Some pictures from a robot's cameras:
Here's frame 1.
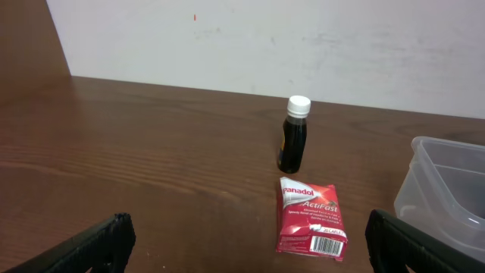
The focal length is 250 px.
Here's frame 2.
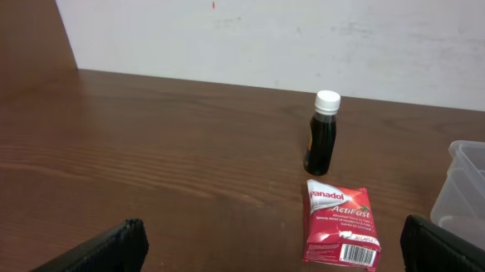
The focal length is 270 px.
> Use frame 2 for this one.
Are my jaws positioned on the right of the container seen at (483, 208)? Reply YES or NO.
NO.
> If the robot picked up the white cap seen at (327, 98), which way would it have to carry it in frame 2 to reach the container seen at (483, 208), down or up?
down
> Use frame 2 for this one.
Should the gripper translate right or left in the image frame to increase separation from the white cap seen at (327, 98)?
left
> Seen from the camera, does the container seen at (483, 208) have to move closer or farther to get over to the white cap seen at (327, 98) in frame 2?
farther
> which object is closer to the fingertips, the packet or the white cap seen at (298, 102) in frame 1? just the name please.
packet
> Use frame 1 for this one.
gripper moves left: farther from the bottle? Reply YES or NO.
YES.
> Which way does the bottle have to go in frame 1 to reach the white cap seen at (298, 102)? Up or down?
up
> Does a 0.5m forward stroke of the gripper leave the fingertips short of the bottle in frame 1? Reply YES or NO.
NO.
